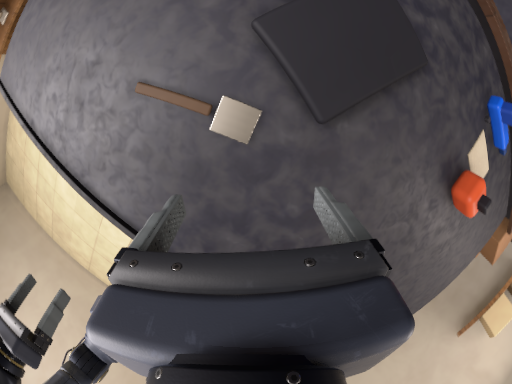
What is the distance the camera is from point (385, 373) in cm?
112.9

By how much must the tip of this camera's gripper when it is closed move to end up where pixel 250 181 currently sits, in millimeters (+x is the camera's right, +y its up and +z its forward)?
(-2, 24, 149)

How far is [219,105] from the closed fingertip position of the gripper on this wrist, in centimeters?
16.5

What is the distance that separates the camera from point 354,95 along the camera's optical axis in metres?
0.23

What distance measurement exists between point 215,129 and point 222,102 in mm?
40

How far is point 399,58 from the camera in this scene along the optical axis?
201 mm

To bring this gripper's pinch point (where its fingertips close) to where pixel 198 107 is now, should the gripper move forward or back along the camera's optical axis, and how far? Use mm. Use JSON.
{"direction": "forward", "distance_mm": 89}

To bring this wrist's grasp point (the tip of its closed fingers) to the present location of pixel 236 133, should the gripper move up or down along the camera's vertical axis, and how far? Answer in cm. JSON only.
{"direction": "up", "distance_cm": 9.1}

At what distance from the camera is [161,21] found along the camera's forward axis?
0.19 metres

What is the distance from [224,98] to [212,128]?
0.153 ft

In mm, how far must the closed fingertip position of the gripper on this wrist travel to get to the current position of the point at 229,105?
161

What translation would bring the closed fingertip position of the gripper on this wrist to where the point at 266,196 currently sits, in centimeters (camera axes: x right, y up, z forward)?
(2.3, 0.0, 16.1)

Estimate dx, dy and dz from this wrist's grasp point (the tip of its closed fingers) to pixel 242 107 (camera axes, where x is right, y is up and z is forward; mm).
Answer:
(-13, 125, 95)

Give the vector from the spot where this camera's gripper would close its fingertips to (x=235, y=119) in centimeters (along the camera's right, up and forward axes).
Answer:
(-2.3, 11.0, 10.2)

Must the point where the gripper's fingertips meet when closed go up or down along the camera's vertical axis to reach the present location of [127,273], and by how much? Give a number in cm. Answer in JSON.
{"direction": "down", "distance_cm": 2.5}

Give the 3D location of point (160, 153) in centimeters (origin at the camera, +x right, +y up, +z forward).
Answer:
(-15.2, 6.1, 28.7)

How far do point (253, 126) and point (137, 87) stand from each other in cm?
18.9

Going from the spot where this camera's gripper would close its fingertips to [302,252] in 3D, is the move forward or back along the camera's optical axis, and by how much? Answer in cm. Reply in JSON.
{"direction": "back", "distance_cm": 9.0}

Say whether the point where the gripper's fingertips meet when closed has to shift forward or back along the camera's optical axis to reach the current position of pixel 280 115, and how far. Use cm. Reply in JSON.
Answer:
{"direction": "forward", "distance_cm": 10.5}

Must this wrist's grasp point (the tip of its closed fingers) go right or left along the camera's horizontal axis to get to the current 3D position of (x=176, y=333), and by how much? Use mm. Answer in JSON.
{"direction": "left", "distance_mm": 16}
